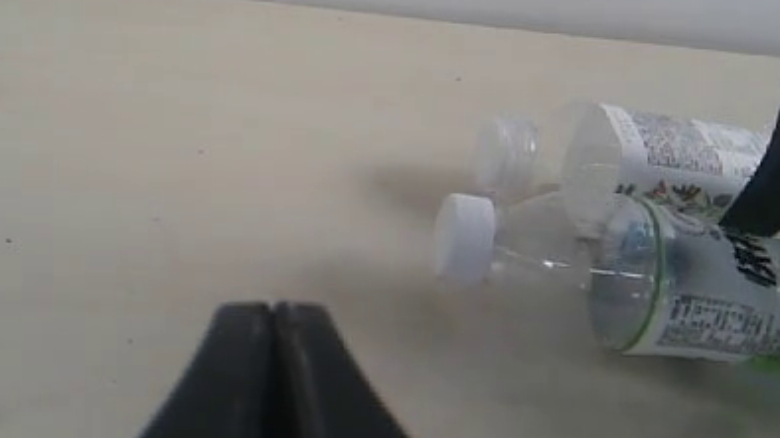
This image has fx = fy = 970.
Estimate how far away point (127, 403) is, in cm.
37.4
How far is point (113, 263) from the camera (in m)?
0.432
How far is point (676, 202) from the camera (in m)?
0.484
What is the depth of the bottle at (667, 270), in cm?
43.1
